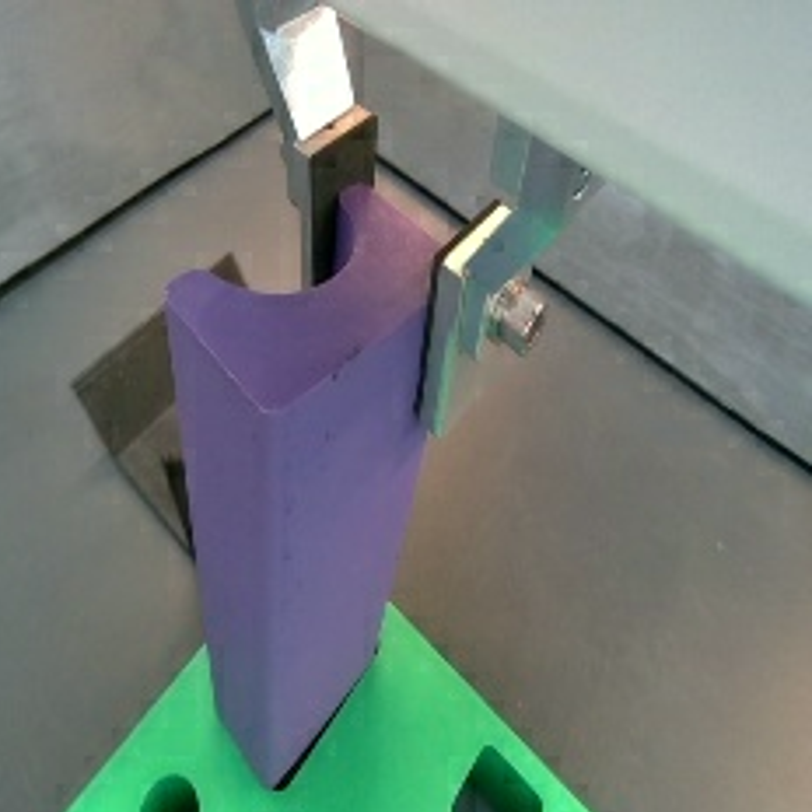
Physically, the tall purple bar is about 14.0 cm in length.
